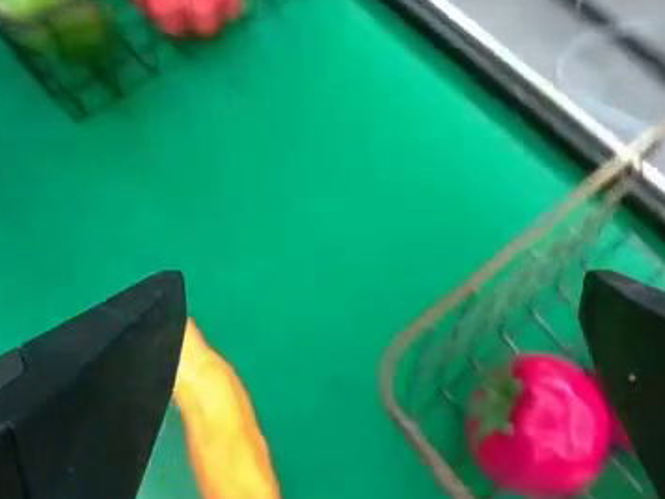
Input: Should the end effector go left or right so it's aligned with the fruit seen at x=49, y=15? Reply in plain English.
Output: Relative to the end effector, the fruit seen at x=49, y=15 falls on the left.
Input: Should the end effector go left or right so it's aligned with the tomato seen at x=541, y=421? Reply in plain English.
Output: Relative to the end effector, the tomato seen at x=541, y=421 falls on the right.
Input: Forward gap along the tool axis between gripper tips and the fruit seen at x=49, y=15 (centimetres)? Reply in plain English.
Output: The forward offset of the fruit seen at x=49, y=15 from the gripper's fingertips along the tool axis is 22.5 centimetres.
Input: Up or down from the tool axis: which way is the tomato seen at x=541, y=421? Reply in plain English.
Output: For pointing at the tomato seen at x=541, y=421, the required vertical shift in gripper coordinates is down.
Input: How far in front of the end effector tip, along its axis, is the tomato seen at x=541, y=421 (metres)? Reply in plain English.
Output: The approach depth from the fingertips to the tomato seen at x=541, y=421 is about 0.129 metres.
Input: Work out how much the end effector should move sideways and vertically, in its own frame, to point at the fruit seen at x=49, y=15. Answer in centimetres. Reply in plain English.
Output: The in-plane displacement from the gripper axis to the fruit seen at x=49, y=15 amounts to 16.1 centimetres to the left and 3.7 centimetres up.
